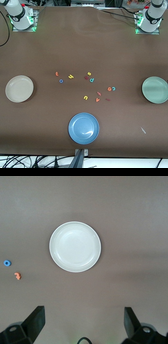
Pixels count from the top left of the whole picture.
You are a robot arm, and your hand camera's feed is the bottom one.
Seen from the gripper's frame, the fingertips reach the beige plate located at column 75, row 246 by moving 6.3 cm left, 7.0 cm up and 39.3 cm forward.
